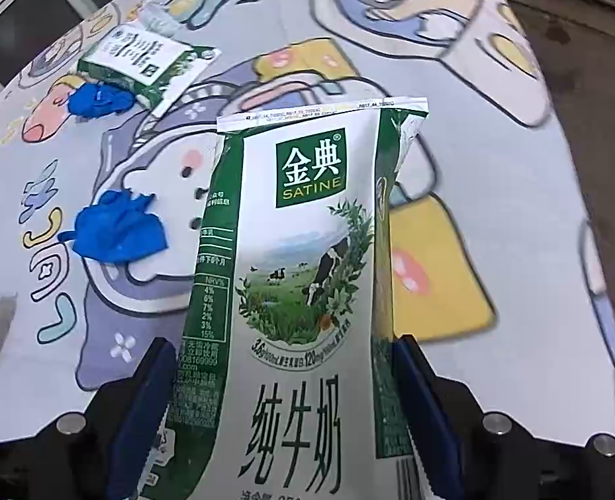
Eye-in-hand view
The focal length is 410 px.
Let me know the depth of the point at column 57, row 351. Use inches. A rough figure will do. That's 10in.
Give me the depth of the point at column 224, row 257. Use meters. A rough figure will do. Maybe 0.13m.
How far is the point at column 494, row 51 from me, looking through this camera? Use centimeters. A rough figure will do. That's 25cm.
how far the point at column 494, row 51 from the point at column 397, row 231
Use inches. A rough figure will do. roughly 7in
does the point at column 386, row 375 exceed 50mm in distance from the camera Yes.
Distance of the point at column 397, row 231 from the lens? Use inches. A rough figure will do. That's 8in.
